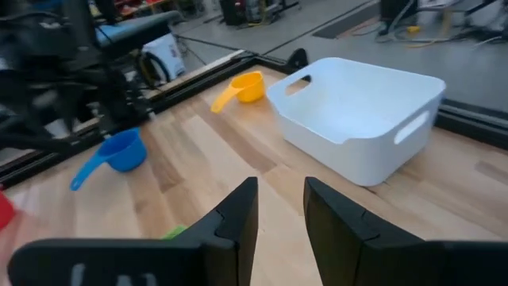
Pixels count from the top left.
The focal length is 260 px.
**How far does the white basket at (357, 119) lie from the point of view of this shot?**
41.2cm

**how wide the white basket at (357, 119) is?**
20.2cm

